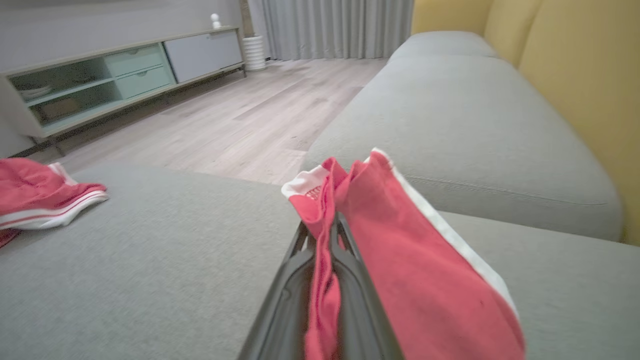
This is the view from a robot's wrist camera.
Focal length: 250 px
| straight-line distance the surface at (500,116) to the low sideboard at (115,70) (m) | 2.21 |
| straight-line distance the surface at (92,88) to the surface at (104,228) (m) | 2.15 |
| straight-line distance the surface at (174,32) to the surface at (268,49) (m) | 1.55 |
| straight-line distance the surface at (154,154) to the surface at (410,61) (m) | 1.40 |
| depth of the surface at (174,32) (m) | 2.25 |
